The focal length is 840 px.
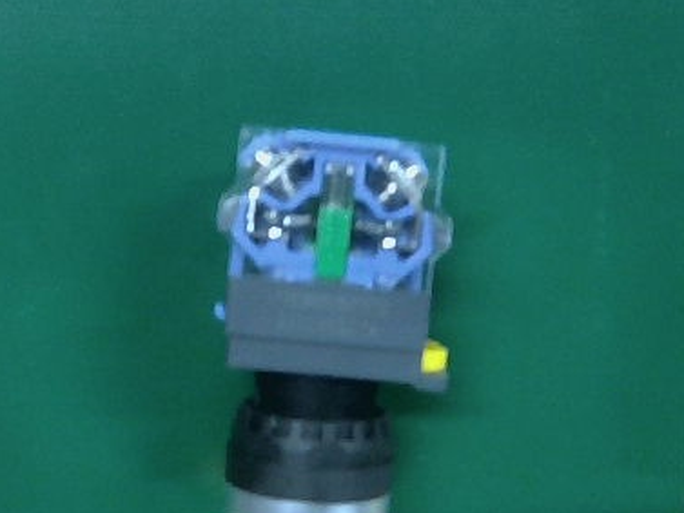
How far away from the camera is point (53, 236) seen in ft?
0.491

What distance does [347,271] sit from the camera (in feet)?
0.458

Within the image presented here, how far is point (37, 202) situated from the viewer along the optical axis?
0.488 feet

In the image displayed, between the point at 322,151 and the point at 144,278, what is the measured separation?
0.132ft

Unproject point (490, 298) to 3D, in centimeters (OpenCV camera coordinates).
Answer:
(2.8, 0.8, 15.7)

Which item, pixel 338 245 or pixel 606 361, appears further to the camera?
pixel 606 361

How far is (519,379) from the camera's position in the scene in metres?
0.159

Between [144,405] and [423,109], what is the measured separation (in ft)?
0.245

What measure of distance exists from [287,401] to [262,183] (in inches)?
1.46

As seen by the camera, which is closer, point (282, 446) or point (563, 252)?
point (282, 446)

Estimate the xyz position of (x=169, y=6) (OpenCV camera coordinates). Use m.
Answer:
(-0.030, -0.043, 0.148)

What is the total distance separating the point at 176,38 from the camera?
14.8 cm

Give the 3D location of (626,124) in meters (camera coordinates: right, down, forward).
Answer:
(0.052, -0.024, 0.156)

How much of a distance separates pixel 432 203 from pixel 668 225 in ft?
0.150

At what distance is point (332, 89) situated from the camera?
15.1 cm

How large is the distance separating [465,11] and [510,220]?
0.125 feet

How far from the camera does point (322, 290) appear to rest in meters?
0.139

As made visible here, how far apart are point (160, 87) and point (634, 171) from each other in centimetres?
8.7

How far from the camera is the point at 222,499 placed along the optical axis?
0.157 metres

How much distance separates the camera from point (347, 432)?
14.0 centimetres
